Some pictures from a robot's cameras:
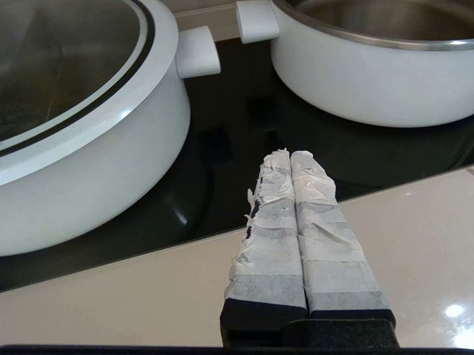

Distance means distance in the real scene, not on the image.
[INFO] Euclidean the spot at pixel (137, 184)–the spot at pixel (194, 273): 4 in
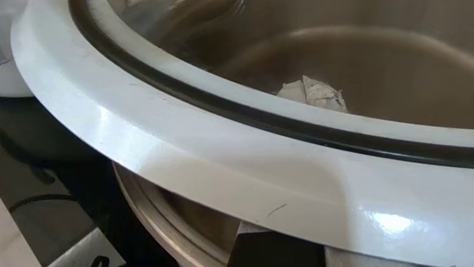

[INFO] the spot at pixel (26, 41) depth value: 5 in
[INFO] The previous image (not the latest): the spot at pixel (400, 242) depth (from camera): 11 in
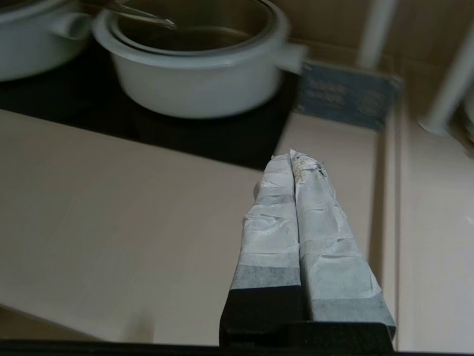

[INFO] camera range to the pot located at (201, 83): 19 in
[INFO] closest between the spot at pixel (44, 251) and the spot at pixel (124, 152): The spot at pixel (44, 251)
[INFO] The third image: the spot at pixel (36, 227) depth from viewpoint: 15 in
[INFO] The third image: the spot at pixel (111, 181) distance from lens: 17 in
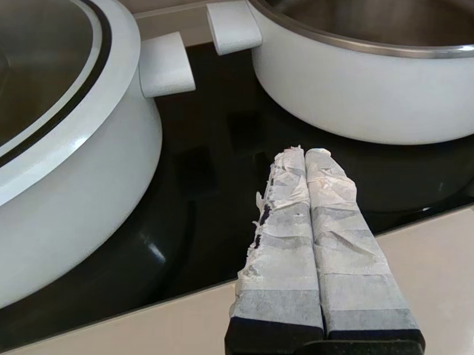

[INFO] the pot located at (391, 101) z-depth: 12 in
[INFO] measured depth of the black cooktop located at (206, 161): 15 in
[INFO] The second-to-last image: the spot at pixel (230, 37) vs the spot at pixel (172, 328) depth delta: 12 in
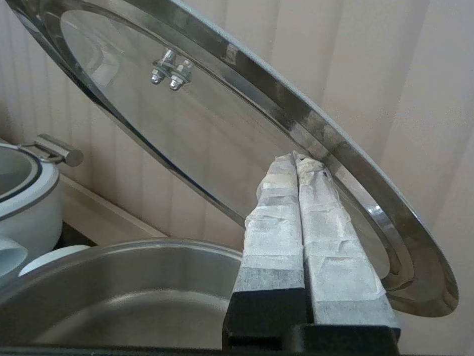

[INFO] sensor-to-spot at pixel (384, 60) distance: 11 in
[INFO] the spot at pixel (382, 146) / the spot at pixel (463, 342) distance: 8 in
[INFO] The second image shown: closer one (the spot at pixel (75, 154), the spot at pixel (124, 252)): The spot at pixel (124, 252)
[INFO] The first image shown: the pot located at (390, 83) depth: 12 in
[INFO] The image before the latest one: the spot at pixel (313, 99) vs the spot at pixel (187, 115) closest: The spot at pixel (313, 99)
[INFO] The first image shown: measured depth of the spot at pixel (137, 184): 12 in
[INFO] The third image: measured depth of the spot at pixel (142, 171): 18 in
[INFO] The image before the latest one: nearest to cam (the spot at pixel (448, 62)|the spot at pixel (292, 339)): The spot at pixel (292, 339)
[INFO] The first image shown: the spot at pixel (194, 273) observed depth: 11 in
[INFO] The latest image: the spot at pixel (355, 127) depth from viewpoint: 12 in
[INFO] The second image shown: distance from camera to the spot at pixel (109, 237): 11 in
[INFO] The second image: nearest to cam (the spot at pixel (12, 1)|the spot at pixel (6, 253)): The spot at pixel (12, 1)
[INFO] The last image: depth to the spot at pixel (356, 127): 12 in
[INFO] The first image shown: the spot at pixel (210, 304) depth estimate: 10 in
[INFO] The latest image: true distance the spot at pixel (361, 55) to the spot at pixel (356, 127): 3 in
